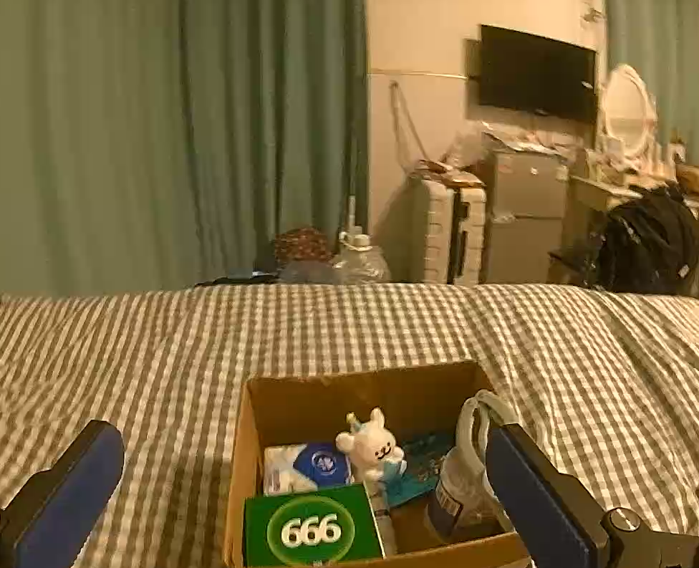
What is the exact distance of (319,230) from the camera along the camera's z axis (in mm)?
2454

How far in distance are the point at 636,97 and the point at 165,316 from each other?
2.672 meters

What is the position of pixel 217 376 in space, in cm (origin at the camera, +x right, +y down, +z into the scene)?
(-16.2, 11.4, 51.7)

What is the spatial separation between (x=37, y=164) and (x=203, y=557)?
3.354 feet

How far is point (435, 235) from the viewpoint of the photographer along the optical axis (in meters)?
1.920

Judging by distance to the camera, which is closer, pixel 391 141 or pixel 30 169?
pixel 30 169

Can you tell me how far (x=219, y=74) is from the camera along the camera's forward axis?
2.052m

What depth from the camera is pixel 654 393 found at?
1.527ft

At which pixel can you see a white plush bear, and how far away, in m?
[373, 448], 0.358 m

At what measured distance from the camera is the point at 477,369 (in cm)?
39.4

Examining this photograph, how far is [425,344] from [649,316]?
1.472ft

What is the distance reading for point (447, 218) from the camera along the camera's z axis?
1.892 m

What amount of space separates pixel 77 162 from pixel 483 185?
1605mm

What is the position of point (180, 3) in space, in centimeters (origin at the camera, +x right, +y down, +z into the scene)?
(-83.1, -146.6, 182.3)

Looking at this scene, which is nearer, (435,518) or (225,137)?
(435,518)

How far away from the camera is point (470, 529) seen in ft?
0.984

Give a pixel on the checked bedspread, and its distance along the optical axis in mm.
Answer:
(149, 369), 517 mm

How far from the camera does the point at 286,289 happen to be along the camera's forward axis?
70.8 cm

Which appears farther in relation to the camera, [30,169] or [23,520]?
[30,169]
